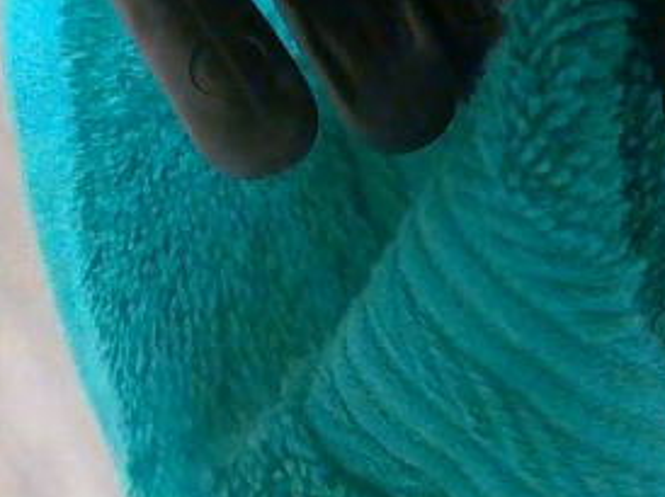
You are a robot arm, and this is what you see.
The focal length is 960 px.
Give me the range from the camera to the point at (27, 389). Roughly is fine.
682 mm
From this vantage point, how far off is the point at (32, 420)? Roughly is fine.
686 mm
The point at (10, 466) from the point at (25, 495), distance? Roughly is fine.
22 mm
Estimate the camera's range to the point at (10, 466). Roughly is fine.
690 mm
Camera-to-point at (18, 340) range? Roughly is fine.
677 mm
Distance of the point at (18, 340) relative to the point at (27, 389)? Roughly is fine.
33 mm
